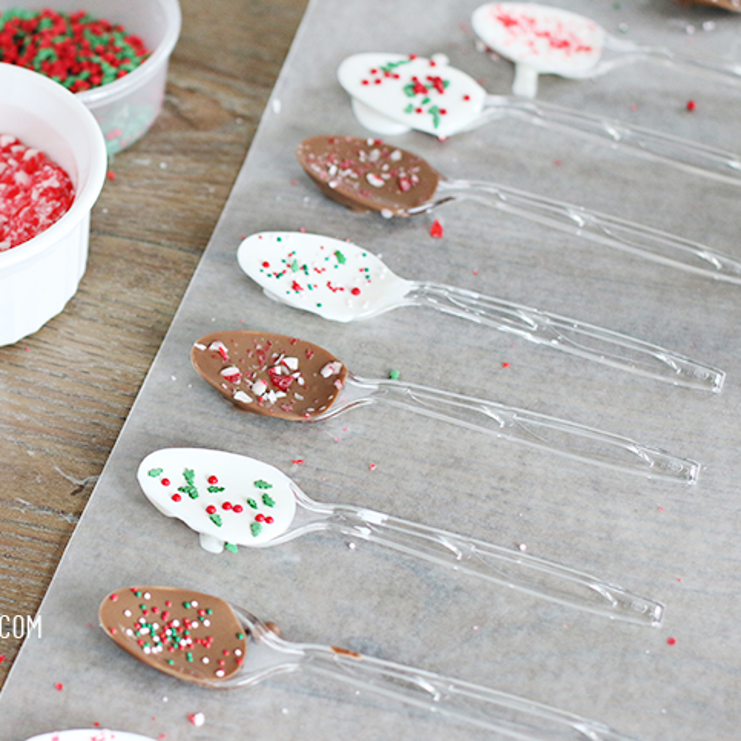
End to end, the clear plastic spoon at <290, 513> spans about 14.2 cm.
